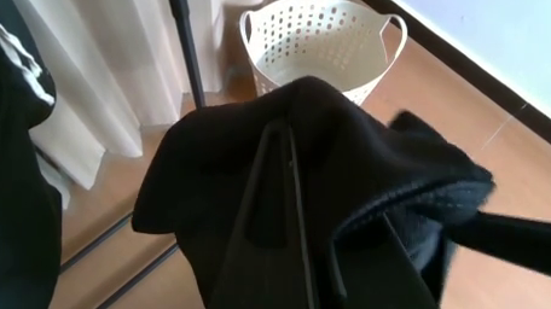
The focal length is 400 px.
Question: What distance separates pixel (44,99) from the camera?
Answer: around 48.2 cm

Question: What's the range from the camera to pixel (237,76)?
Answer: around 139.4 cm

Question: Determine whether pixel (48,11) or pixel (392,22) is closer to the camera.
Answer: pixel (48,11)

Question: Pixel (489,272) — depth?
Answer: around 118.8 cm

Question: Say the depth of pixel (91,188).
Answer: around 118.9 cm

